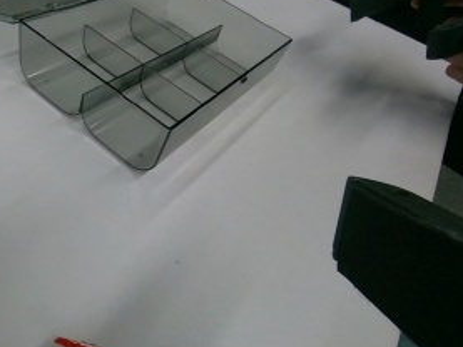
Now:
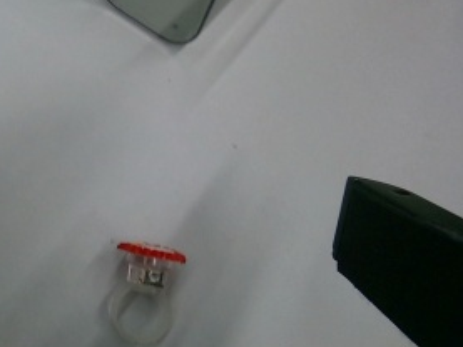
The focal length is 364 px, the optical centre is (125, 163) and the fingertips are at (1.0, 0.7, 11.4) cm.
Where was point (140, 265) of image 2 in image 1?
out of view
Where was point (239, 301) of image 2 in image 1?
out of view
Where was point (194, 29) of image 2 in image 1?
[153, 160]
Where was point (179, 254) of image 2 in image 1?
out of view
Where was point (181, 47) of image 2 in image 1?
[144, 173]
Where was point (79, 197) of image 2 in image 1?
[31, 292]
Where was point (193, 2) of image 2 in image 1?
[152, 140]
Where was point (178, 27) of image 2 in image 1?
[143, 156]
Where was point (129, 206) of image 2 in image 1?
[74, 304]
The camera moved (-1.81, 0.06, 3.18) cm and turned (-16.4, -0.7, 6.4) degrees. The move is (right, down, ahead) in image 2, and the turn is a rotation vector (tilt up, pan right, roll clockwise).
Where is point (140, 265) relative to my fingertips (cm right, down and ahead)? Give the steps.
Same point in image 1: out of view, so can't triangulate
Estimated depth ≈ 13.6 cm
Right of the camera = (x − centre x) × depth ÷ focal length = (140 − 125) × 13.6 ÷ 364 = 0.6 cm
Down from the camera = (y − centre y) × depth ÷ focal length = (265 − 163) × 13.6 ÷ 364 = 3.8 cm
From the fingertips = (right, down, depth) − fingertips = (0.6, 3.8, 13.6) − (1.0, 0.7, 11.4) = (-0.4, 3.1, 2.2) cm
Would closing now pinch that exact spot? no
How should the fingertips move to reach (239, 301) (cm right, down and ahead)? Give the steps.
Same point in image 1: out of view, so can't triangulate
Estimated depth ≈ 14.1 cm
Right of the camera = (x − centre x) × depth ÷ focal length = (239 − 125) × 14.1 ÷ 364 = 4.4 cm
Down from the camera = (y − centre y) × depth ÷ focal length = (301 − 163) × 14.1 ÷ 364 = 5.3 cm
From the fingertips = (right, down, depth) − fingertips = (4.4, 5.3, 14.1) − (1.0, 0.7, 11.4) = (3.4, 4.6, 2.7) cm
Would closing now pinch that exact spot? no
